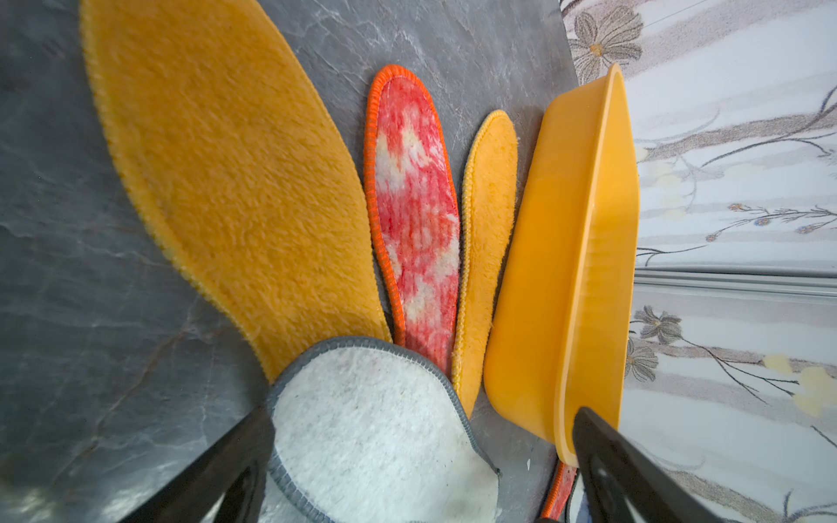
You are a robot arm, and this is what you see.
How far is the orange-yellow insole at 487,235 from the end effector fingertips? Answer: 15.8 cm
